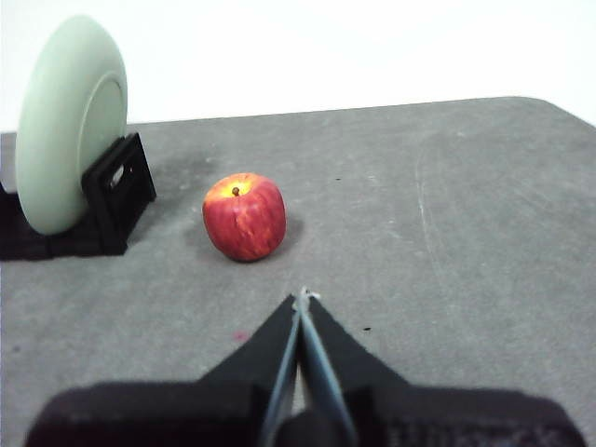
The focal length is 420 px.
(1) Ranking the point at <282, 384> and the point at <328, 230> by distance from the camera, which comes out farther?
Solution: the point at <328, 230>
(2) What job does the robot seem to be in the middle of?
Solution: Possibly moving toward objects to pick one up
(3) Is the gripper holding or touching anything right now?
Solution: No, the gripper doesn't appear to be holding anything.
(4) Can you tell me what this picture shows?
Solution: A red and yellow apple sits on a dark grey surface near a pale green plate standing upright in a black rack, with a dark gripper in the foreground.
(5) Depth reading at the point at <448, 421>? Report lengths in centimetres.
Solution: 5 centimetres
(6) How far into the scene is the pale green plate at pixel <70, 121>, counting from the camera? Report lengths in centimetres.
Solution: 32 centimetres
